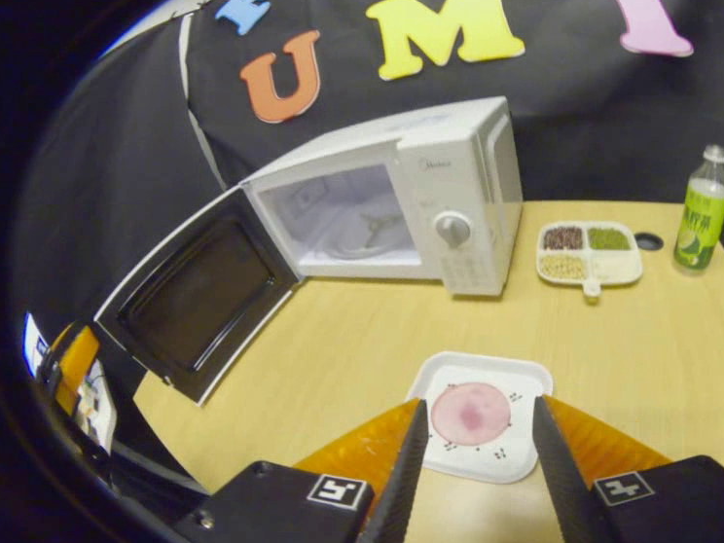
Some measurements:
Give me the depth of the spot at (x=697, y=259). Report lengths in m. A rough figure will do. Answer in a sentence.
Measured from the camera, the spot at (x=697, y=259) is 0.22 meters away.
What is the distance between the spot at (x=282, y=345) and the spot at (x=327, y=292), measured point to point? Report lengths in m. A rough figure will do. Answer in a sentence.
The Euclidean distance from the spot at (x=282, y=345) to the spot at (x=327, y=292) measures 0.14 meters.
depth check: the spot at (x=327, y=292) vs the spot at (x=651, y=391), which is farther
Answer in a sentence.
Measured from the camera, the farther of the spot at (x=327, y=292) and the spot at (x=651, y=391) is the spot at (x=327, y=292).
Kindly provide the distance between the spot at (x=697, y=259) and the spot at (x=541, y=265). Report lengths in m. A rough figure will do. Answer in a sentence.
The actual distance between the spot at (x=697, y=259) and the spot at (x=541, y=265) is close to 0.24 meters.
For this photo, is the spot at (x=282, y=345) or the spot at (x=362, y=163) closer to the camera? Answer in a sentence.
Comparing how far the spot at (x=282, y=345) and the spot at (x=362, y=163) are from the camera, the nearer is the spot at (x=362, y=163).
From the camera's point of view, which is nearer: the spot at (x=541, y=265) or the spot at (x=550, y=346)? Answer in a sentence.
For the spot at (x=541, y=265) versus the spot at (x=550, y=346), closer to the camera is the spot at (x=550, y=346).
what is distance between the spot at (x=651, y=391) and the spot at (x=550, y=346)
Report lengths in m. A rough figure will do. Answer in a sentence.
distance from the spot at (x=651, y=391) to the spot at (x=550, y=346) is roughly 0.13 meters
